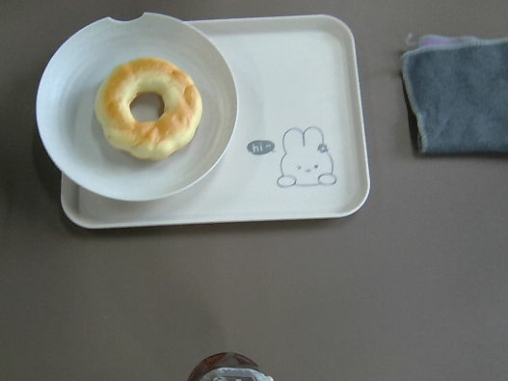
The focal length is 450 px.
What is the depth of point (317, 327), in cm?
42.4
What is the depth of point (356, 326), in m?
0.423
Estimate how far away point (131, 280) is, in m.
0.439
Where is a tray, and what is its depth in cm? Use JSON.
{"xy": [295, 163], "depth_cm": 45.6}
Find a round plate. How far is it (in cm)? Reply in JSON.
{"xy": [108, 42], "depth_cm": 46.7}
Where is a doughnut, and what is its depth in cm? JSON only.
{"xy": [153, 140], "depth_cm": 43.1}
